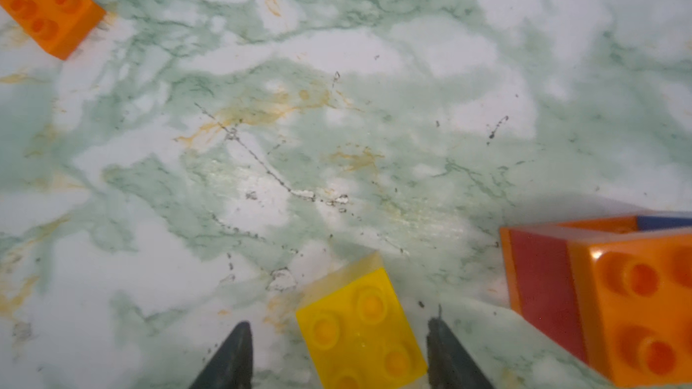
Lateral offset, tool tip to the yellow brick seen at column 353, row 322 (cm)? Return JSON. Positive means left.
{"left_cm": -0.2}
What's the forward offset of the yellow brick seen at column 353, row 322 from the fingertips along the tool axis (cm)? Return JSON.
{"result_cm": 1.1}
